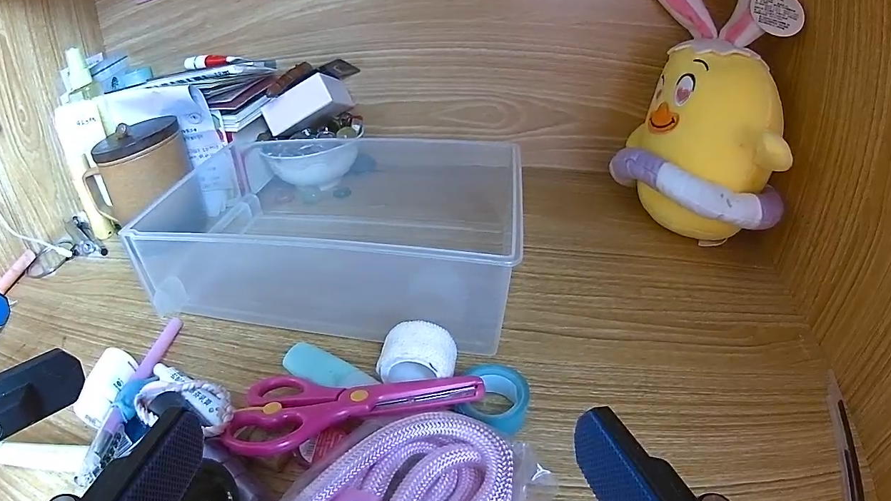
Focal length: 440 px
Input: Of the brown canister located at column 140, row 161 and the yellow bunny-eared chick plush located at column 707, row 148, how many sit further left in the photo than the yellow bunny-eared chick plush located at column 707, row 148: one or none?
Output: one
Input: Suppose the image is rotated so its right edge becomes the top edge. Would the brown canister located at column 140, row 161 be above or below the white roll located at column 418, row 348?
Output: below
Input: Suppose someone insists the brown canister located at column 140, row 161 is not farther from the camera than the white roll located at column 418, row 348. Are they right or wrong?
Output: wrong
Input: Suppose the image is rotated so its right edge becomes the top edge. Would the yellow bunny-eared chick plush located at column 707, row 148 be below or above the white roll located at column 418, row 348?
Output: above
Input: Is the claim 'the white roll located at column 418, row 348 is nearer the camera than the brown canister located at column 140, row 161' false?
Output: no
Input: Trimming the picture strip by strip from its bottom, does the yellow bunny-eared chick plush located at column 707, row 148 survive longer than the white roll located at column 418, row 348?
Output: yes
